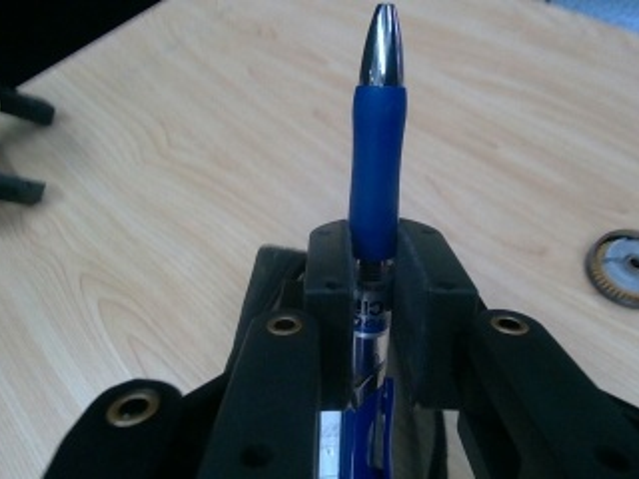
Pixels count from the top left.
**Question:** Depth of point (424, 348) from the viewer? (Unit: inches) Roughly is fine. Just the number.
**Answer:** 3

**Question:** What's the distance to the pen at pixel (376, 168) from the camera position? (Unit: inches) Roughly is fine. Just the number.
**Answer:** 4

**Question:** For my depth test, please say which of point (586, 310) and point (634, 180) is the farther object.
**Answer:** point (634, 180)

**Question:** i need the depth for point (258, 122)
(Unit: inches) Roughly is fine. Just the number.
**Answer:** 15

**Question:** Does point (498, 130) lie beyond 30 inches of the camera?
**Answer:** no

**Question:** In terms of depth, which comes first from the camera: point (112, 336) or point (176, 212)?
**Answer:** point (112, 336)

**Question:** Any idea how far point (498, 130) is from the pen at pixel (376, 168)? (Unit: inches) Roughly is fine. Just the number.
**Answer:** 11

**Question:** What's the 3D distance point (424, 348) to point (634, 180)? (Unit: inches) Roughly is fine. Just the number.
**Answer:** 12

